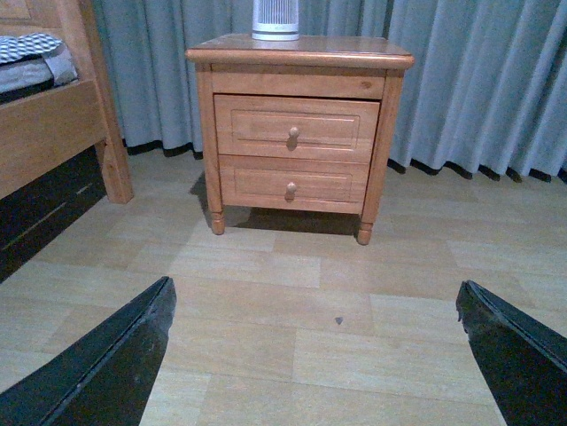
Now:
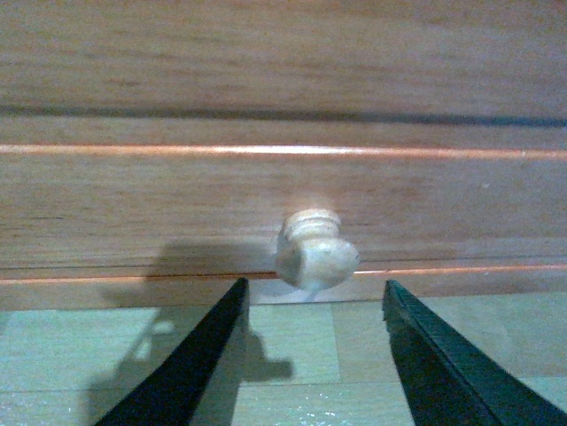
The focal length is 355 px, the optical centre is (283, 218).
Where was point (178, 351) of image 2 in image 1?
on the gripper
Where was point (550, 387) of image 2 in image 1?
out of view
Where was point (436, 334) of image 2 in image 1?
on the gripper
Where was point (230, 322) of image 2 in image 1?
on the gripper
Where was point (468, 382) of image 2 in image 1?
on the gripper
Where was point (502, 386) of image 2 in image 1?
on the gripper
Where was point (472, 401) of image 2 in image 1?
on the gripper
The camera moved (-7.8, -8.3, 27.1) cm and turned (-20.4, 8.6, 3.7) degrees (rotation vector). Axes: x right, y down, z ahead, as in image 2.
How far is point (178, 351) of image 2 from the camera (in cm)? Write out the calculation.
Same point in image 1: it moves with the camera, so can't triangulate
Depth ≈ 7.1 cm
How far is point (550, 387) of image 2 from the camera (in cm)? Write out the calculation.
Same point in image 1: out of view, so can't triangulate
Depth ≈ 40.8 cm
